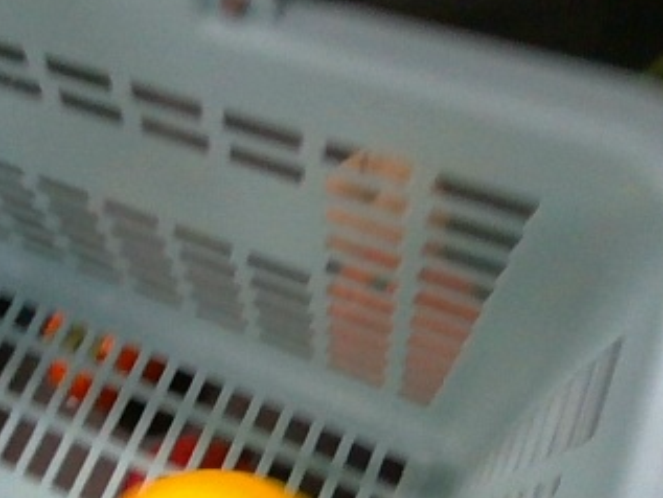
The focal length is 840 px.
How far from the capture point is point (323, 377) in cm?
36.2

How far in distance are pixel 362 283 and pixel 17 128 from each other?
13.1 cm

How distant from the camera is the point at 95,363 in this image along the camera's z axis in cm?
37.4

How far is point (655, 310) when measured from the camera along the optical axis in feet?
0.576

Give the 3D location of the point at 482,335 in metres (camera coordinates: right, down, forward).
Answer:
(0.048, 0.028, 0.275)

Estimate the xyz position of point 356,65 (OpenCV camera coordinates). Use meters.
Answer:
(0.006, -0.043, 0.197)

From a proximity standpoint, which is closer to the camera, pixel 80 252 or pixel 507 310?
pixel 507 310

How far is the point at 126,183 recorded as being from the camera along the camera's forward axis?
0.287 metres

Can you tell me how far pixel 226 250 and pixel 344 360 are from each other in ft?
0.253

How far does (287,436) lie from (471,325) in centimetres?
12.7

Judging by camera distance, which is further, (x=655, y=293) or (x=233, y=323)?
(x=233, y=323)

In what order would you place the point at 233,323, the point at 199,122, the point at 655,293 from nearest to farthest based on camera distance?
the point at 655,293, the point at 199,122, the point at 233,323

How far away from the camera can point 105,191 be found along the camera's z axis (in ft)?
0.983

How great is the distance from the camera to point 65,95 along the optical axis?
262 mm

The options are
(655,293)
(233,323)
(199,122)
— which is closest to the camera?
(655,293)

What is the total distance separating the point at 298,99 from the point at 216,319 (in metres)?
0.169

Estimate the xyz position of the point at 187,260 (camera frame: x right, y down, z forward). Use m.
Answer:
(-0.057, 0.004, 0.322)

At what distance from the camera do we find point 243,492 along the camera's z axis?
29.9cm

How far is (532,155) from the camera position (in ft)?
0.643

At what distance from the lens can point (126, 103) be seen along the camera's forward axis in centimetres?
24.5

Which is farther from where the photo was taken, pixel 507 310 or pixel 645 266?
pixel 507 310

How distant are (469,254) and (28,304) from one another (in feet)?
0.778

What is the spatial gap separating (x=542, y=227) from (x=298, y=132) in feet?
0.223
